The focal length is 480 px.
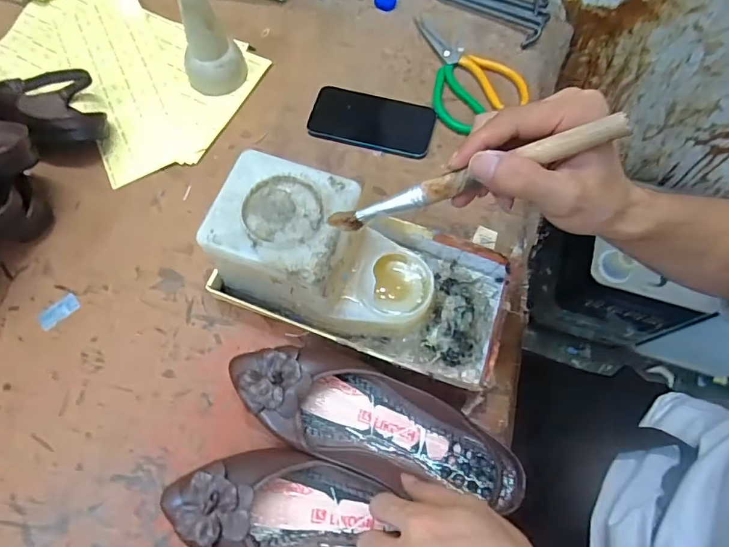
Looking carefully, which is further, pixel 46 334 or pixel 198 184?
pixel 198 184

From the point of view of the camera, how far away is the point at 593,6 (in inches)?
27.97

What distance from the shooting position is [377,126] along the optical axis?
1.876 feet

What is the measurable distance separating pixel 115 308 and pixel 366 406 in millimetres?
276

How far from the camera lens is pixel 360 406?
0.450 metres

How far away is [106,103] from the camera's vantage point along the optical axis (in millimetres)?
585

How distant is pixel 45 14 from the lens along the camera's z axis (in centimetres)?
64.6

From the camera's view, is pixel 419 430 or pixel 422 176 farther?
pixel 422 176

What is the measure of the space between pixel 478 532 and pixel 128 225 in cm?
45.8

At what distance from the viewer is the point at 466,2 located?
0.653 meters

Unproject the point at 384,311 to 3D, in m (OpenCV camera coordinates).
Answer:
(0.019, 0.036, 0.450)

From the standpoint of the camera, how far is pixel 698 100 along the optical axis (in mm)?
823

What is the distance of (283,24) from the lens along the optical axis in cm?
64.6

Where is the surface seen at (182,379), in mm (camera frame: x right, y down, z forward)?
(-176, 103, 467)

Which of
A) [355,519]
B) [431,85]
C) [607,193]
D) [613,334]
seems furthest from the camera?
[613,334]

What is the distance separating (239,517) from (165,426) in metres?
0.125

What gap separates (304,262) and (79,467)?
0.938 feet

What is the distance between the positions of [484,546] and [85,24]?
74.0cm

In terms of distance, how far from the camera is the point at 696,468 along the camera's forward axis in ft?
1.344

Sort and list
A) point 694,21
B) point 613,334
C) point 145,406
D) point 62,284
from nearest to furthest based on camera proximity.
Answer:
1. point 145,406
2. point 62,284
3. point 694,21
4. point 613,334

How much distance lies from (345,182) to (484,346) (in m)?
0.210

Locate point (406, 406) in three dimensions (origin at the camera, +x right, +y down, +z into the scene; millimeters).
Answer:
(39, 124, 449)

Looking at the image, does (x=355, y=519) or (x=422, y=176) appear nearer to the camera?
(x=355, y=519)
